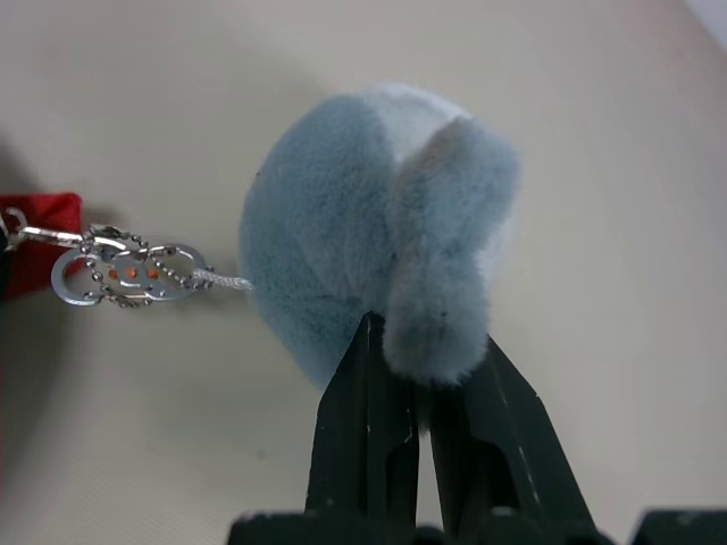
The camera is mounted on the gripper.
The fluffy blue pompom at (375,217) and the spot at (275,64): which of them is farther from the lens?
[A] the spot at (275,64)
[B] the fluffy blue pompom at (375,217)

A

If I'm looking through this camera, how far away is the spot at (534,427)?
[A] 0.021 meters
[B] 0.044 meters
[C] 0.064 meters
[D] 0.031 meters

C

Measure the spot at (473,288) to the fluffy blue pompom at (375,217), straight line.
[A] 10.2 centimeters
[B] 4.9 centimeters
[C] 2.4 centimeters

C

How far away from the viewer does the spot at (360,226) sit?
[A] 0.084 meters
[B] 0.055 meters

A

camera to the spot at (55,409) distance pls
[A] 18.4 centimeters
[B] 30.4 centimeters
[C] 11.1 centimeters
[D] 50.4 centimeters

C

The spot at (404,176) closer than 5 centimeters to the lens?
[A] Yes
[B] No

B

